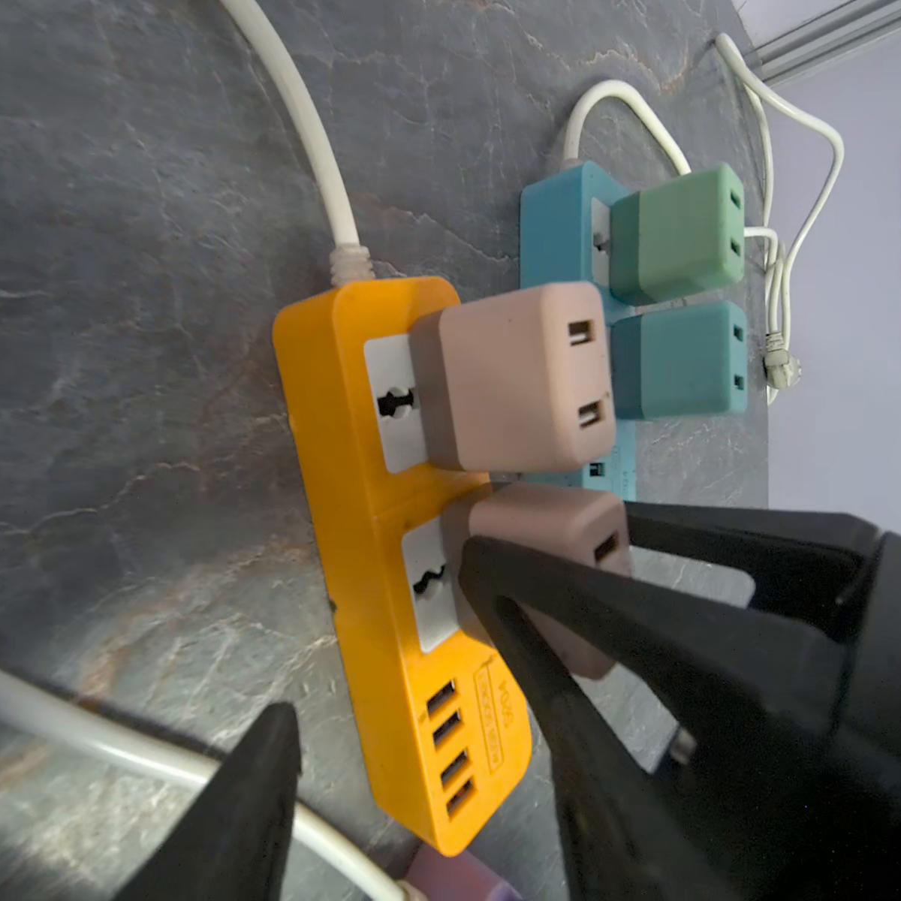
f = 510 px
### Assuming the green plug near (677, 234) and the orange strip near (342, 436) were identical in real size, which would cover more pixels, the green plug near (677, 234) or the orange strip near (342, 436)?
the orange strip

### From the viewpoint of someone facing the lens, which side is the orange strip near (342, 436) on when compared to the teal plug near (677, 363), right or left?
right

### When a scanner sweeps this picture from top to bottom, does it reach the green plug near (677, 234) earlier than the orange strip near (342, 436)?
yes

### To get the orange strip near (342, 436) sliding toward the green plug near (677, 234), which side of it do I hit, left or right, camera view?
left

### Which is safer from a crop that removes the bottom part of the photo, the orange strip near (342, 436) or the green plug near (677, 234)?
the green plug

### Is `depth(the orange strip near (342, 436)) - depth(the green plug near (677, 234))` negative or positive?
negative

